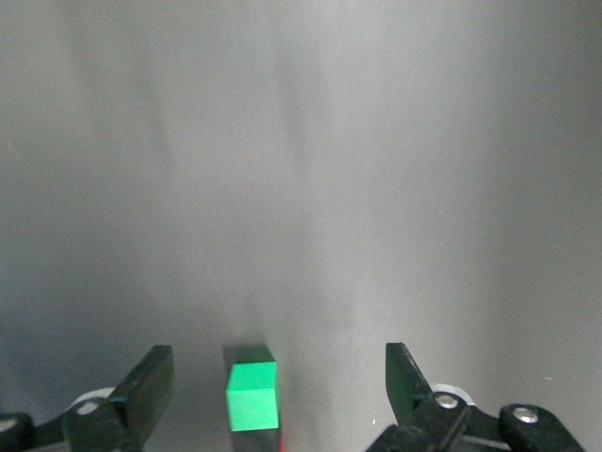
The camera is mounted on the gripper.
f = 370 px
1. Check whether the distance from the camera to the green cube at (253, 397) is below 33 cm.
Yes
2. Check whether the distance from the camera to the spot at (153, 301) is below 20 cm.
No
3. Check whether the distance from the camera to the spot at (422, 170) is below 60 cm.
Yes
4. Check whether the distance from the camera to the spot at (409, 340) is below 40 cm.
Yes
